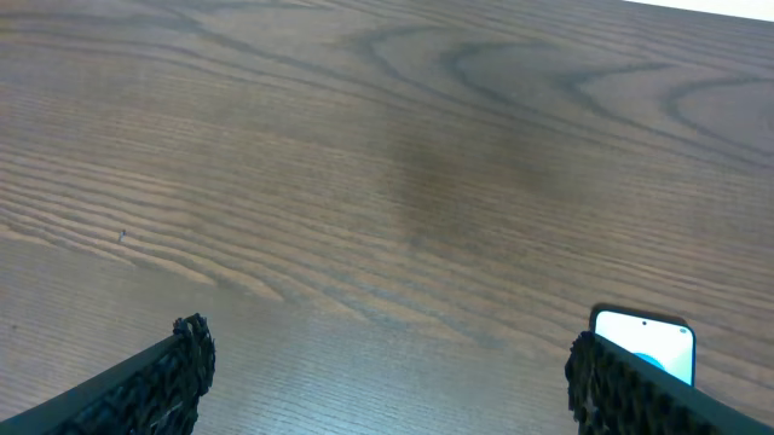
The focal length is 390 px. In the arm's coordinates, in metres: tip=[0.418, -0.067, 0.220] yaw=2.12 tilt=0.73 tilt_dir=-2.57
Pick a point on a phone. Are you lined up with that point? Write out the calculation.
Phone: pixel (657, 336)
Spot straight below the gripper: (393, 337)
Gap right in the image: about 0.203 m
Gap up in the image: about 0.001 m
Image right, in the arm's axes = (cos(yaw), sin(yaw)) = (cos(2.12), sin(2.12)) = (-0.522, 0.853)
Image up, in the arm's axes = (-sin(yaw), cos(yaw)) = (-0.853, -0.522)
Move = gap right * image right + gap up * image up = 0.203 * (-0.522, 0.853) + 0.001 * (-0.853, -0.522) = (-0.107, 0.173) m
Goal = tip + move = (0.418, -0.067) + (-0.107, 0.173) = (0.311, 0.106) m
Length of the move = sqrt((-0.107)^2 + 0.173^2) = 0.203 m
Lined up (within 0.02 m)? 0.203 >= 0.02, so no
